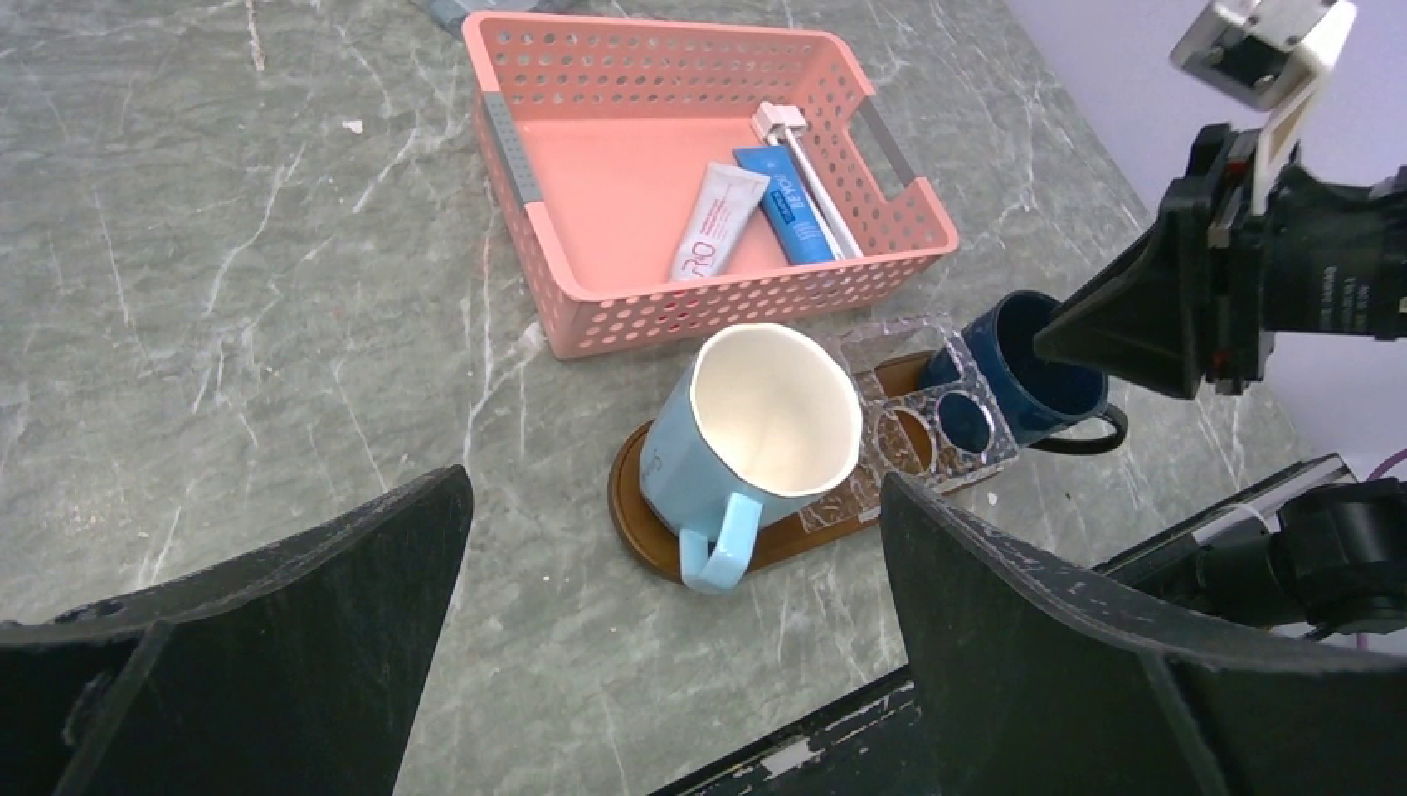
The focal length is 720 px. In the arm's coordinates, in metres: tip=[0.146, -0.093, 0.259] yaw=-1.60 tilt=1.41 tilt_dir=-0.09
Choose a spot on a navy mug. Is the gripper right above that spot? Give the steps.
Navy mug: at (1067, 397)
Spot straight below the gripper: (499, 667)
Error right in the image ≈ 0.320 m
Error up in the image ≈ 0.175 m
Image right, in the arm's axes = (cos(yaw), sin(yaw)) = (cos(-1.60), sin(-1.60)) = (-0.029, -1.000)
Image up, in the arm's axes = (-sin(yaw), cos(yaw)) = (1.000, -0.029)
Move = error right · image right + error up · image up = 0.320 · (-0.029, -1.000) + 0.175 · (1.000, -0.029) = (0.166, -0.325) m
New position = tip + move = (0.146, -0.093) + (0.166, -0.325) = (0.312, -0.418) m
Length of the move = √(0.166² + (-0.325)²) = 0.365 m
Lined up (within 0.02 m)? 0.365 ≥ 0.02, so no
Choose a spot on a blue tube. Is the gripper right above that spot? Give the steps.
Blue tube: at (788, 208)
Spot straight below the gripper: (499, 667)
Error right in the image ≈ 0.157 m
Error up in the image ≈ 0.333 m
Image right, in the arm's axes = (cos(yaw), sin(yaw)) = (cos(-1.60), sin(-1.60)) = (-0.029, -1.000)
Image up, in the arm's axes = (-sin(yaw), cos(yaw)) = (1.000, -0.029)
Move = error right · image right + error up · image up = 0.157 · (-0.029, -1.000) + 0.333 · (1.000, -0.029) = (0.328, -0.167) m
New position = tip + move = (0.146, -0.093) + (0.328, -0.167) = (0.474, -0.260) m
Length of the move = √(0.328² + (-0.167)²) = 0.368 m
Lined up (within 0.02 m)? 0.368 ≥ 0.02, so no
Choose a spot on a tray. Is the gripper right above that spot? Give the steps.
Tray: at (618, 100)
Spot straight below the gripper: (499, 667)
Error right in the image ≈ 0.023 m
Error up in the image ≈ 0.394 m
Image right, in the arm's axes = (cos(yaw), sin(yaw)) = (cos(-1.60), sin(-1.60)) = (-0.029, -1.000)
Image up, in the arm's axes = (-sin(yaw), cos(yaw)) = (1.000, -0.029)
Move = error right · image right + error up · image up = 0.023 · (-0.029, -1.000) + 0.394 · (1.000, -0.029) = (0.393, -0.034) m
New position = tip + move = (0.146, -0.093) + (0.393, -0.034) = (0.539, -0.127) m
Length of the move = √(0.393² + (-0.034)²) = 0.394 m
Lined up (within 0.02 m)? 0.394 ≥ 0.02, so no
